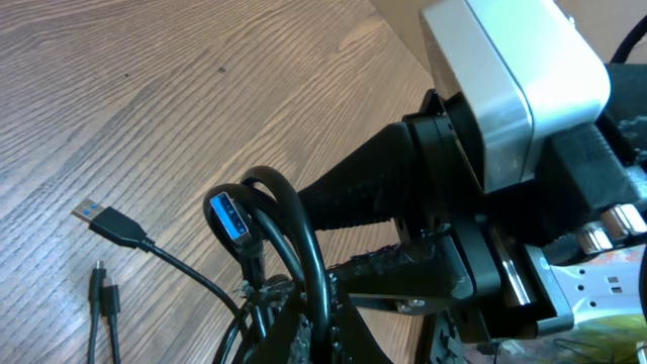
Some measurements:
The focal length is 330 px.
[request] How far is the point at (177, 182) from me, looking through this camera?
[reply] 34.2 centimeters
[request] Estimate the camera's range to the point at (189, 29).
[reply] 42.3 centimeters
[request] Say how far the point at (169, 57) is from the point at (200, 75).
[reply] 3.9 centimeters
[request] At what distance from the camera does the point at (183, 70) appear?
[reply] 39.6 centimeters
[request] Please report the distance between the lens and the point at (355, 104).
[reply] 58.7 centimeters
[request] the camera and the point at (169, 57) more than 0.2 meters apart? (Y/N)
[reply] Y
